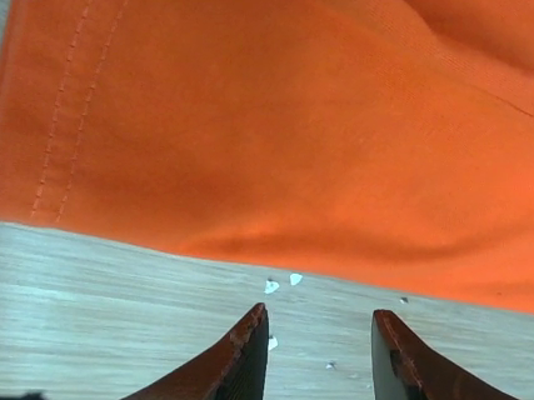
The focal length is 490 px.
### gap between jaw tips and the orange cloth at pixel (498, 130)? Give it in mm. Digits only.
93

